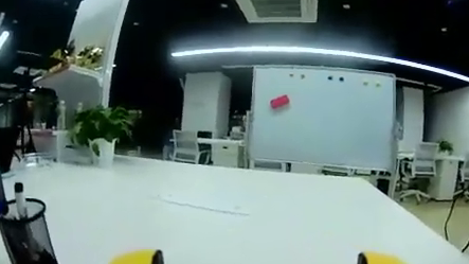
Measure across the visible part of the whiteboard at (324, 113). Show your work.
Actual size ≈ 57.6 cm
Edge pixels: (320, 164), (328, 68)
Apparent size = √((328 - 320)² + (164 - 68)²) = 96 px
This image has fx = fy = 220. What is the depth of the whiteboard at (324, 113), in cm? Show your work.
Distance from the camera = focal length × actual size / apparent size = 220 × 57.6 / 96 = 132.0 cm
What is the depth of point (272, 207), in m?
0.583
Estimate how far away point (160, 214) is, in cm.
46.0
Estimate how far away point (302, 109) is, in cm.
129.4
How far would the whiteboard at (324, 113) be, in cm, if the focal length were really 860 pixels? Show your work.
Distance from the camera = focal length × actual size / apparent size = 860 × 57.6 / 96 = 516.0 cm
